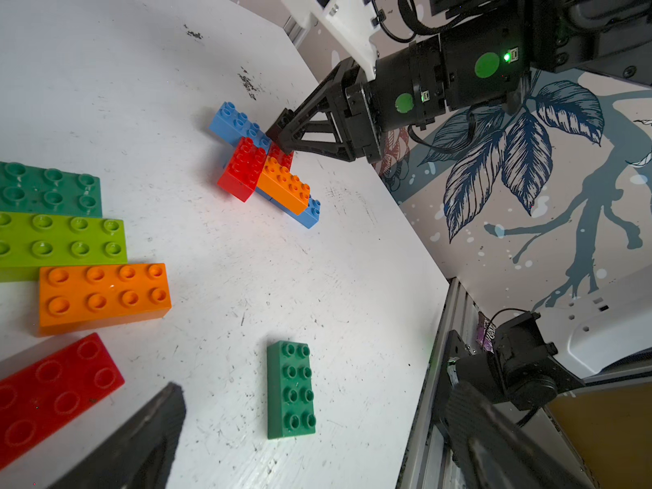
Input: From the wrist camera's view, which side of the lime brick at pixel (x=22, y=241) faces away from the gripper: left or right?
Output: left
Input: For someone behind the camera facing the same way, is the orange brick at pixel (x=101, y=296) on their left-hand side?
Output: yes
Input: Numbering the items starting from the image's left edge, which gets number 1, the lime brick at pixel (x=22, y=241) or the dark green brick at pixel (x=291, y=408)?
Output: the lime brick
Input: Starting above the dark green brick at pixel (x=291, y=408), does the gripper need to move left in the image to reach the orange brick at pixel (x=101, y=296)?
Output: yes
